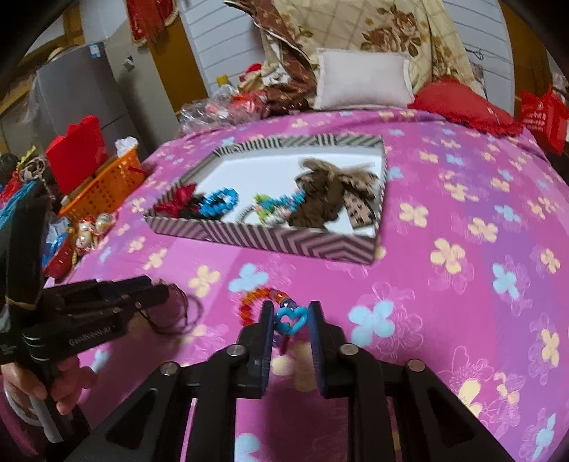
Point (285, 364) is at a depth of 144 millimeters.
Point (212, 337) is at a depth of 172 millimeters.
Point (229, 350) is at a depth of 77 millimeters.
